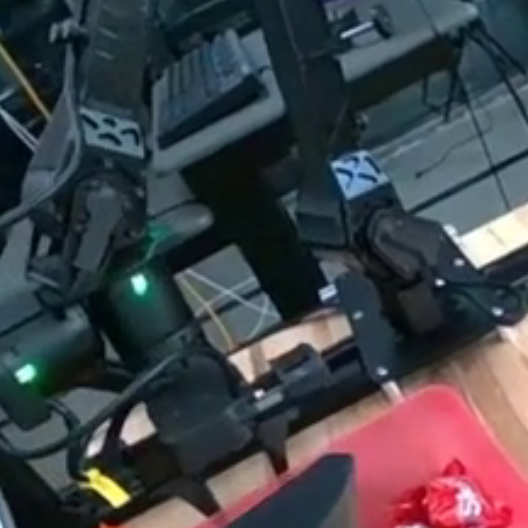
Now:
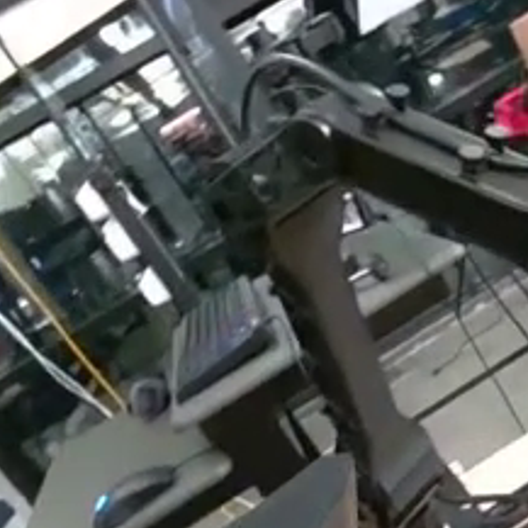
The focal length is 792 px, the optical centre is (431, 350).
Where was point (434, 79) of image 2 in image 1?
out of view
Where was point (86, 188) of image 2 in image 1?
out of view
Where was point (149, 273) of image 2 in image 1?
hidden
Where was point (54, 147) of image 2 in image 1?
out of view
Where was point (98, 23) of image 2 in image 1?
out of view
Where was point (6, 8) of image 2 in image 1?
out of view
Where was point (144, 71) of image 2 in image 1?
out of view
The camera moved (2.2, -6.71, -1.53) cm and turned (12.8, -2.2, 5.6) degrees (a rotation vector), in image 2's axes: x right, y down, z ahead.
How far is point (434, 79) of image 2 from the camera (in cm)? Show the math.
Same point in image 1: out of view, so can't triangulate
Depth: about 356.1 cm
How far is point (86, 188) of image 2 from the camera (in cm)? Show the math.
Same point in image 1: out of view, so can't triangulate
Depth: about 215.0 cm
